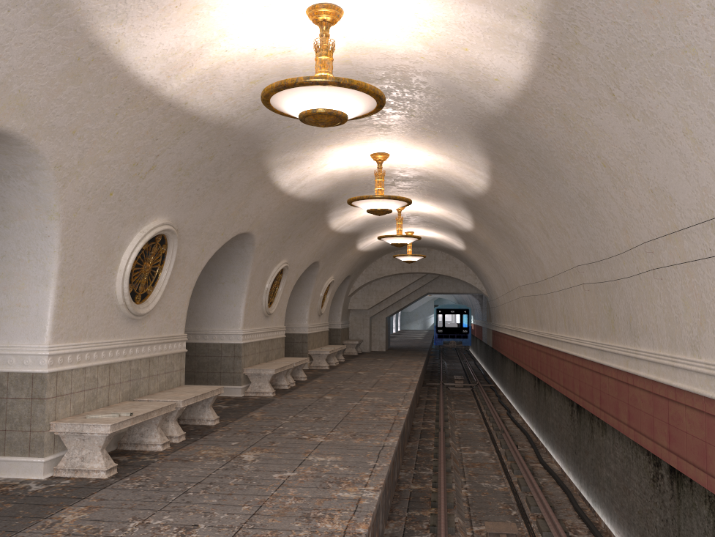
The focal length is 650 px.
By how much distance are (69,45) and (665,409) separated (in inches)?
218

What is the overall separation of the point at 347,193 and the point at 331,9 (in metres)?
7.37

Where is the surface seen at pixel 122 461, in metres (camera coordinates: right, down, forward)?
(-2.43, 2.00, 6.72)

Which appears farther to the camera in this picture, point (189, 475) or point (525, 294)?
point (525, 294)

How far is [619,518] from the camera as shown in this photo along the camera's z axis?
741 cm

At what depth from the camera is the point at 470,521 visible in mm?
8466

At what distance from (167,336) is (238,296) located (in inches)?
132

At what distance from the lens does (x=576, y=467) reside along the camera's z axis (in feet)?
32.1

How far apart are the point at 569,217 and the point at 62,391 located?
19.0 ft

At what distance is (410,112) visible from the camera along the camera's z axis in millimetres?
7800

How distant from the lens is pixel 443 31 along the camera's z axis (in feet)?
17.5

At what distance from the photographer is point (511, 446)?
12104 millimetres

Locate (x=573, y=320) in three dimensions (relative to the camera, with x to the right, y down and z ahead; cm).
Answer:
(312, 75, 936)

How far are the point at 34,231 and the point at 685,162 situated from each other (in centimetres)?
537

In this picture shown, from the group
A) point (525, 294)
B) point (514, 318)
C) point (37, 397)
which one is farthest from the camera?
point (514, 318)

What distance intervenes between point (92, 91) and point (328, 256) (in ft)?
40.2

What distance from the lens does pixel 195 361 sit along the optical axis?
1212cm

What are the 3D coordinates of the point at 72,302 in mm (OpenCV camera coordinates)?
(-2821, 333, 6436)

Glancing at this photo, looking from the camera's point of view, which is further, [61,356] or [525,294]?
[525,294]

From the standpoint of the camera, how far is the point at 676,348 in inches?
208

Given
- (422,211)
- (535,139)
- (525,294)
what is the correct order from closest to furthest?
(535,139), (525,294), (422,211)

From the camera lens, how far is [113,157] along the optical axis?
6070 mm

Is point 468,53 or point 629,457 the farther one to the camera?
point 629,457
